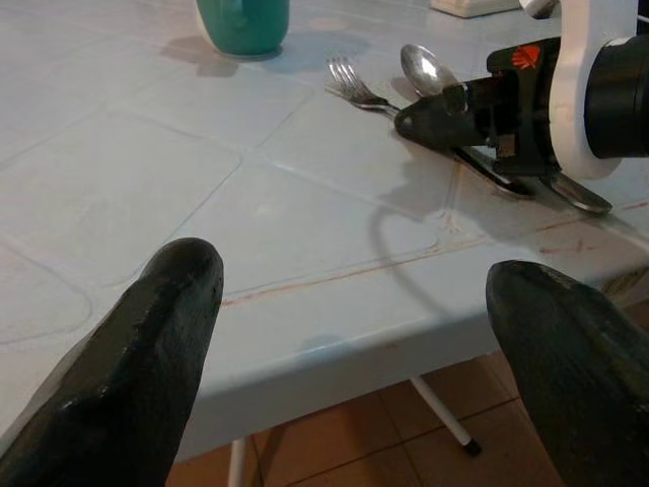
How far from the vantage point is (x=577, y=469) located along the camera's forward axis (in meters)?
0.067

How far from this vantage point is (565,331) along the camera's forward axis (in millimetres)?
73

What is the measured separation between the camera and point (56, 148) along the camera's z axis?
0.730 ft

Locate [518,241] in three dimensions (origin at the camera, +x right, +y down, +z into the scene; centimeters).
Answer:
(8.5, 0.0, 18.2)

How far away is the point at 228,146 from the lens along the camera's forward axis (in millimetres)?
231

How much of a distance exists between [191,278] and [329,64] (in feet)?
0.973

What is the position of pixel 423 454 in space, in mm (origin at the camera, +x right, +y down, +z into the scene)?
(197, 431, 837)

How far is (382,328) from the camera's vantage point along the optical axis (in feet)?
0.473

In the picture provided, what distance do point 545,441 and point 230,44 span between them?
1.128ft

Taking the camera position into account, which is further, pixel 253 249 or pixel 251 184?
pixel 251 184

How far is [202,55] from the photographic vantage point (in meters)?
0.340

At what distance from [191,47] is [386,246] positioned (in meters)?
0.285

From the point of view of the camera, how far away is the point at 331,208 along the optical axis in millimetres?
193

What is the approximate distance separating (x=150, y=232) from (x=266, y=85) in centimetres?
16.8

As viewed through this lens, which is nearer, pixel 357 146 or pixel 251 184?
pixel 251 184

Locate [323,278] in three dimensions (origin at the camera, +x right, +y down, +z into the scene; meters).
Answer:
(-0.001, 0.014, 0.160)

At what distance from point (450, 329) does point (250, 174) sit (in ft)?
0.403

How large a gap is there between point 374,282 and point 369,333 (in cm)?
2.4

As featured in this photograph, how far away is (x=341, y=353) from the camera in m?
0.138

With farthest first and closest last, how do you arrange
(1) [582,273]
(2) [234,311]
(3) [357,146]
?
(3) [357,146], (1) [582,273], (2) [234,311]

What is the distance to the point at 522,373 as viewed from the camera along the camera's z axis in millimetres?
84

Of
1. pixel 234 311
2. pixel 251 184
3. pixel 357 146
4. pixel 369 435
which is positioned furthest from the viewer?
pixel 369 435

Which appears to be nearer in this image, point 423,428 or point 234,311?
point 234,311
